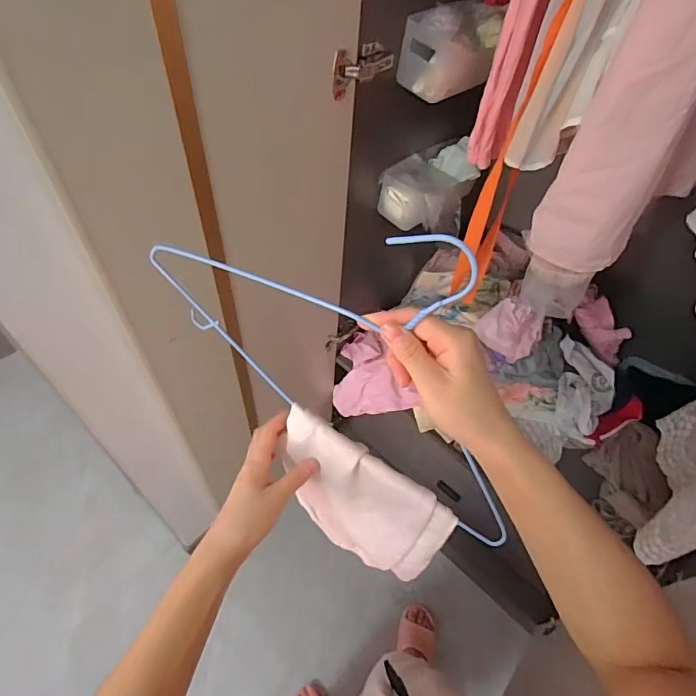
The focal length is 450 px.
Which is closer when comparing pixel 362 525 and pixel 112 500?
pixel 362 525

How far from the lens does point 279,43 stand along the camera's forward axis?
529 mm

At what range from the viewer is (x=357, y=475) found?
0.463 meters

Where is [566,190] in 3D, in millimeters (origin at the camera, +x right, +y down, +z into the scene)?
(300, -216, 613)

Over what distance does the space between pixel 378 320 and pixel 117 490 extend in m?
1.453

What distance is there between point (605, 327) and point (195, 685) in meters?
1.385

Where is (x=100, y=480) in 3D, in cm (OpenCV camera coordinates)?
(-81.9, 43.9, 147.7)

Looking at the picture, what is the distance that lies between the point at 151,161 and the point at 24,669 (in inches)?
57.82

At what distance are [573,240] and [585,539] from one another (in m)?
0.455

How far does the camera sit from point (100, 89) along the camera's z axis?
0.437 metres

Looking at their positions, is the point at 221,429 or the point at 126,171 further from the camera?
the point at 221,429

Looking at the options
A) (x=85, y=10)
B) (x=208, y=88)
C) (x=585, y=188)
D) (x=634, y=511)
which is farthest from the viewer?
(x=634, y=511)

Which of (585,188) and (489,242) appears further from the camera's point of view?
(489,242)

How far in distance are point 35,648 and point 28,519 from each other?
15.24 inches

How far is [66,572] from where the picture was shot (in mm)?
1368

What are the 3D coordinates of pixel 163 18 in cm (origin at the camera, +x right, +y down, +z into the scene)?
(-17.8, -31.8, 43.1)

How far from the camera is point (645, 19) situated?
47.7 centimetres

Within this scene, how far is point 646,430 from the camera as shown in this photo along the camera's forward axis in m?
1.002

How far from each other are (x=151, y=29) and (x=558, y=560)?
1.940ft

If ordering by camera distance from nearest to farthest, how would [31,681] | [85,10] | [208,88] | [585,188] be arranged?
[85,10], [208,88], [585,188], [31,681]

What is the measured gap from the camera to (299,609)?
4.256ft

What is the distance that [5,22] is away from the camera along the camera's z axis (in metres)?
0.355

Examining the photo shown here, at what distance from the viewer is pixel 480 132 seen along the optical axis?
70.0 cm
